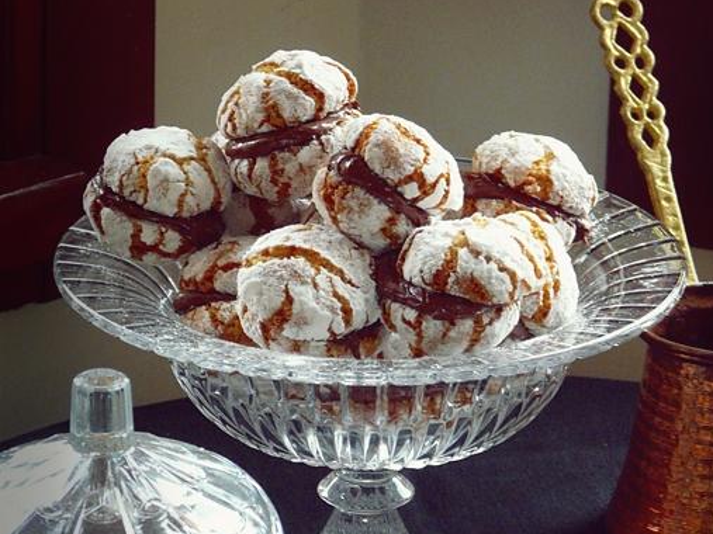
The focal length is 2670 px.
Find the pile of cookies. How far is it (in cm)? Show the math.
Position in the image: (346, 224)
Opposite edges: (89, 186), (566, 253)
Span in the image = √((566 − 89)² + (253 − 186)²) = 482 px
Actual span ≈ 16.4 cm
Depth = focal length × actual span / span in the image = 2670 × 16.4 / 482 = 90.8 cm
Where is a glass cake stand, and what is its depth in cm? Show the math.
Position in the image: (380, 439)
Opposite edges: (253, 447), (675, 300)
Span in the image = √((675 − 253)² + (447 − 300)²) = 447 px
Actual span ≈ 15.6 cm
Depth = focal length × actual span / span in the image = 2670 × 15.6 / 447 = 93.2 cm
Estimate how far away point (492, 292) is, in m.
0.87
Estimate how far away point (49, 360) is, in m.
1.20
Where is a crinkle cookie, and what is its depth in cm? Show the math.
Position in the image: (456, 287)
Opposite edges: (386, 326), (530, 245)
Span in the image = √((530 − 386)² + (326 − 245)²) = 165 px
Actual span ≈ 5.5 cm
Depth = focal length × actual span / span in the image = 2670 × 5.5 / 165 = 89.0 cm
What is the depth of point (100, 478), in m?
0.85
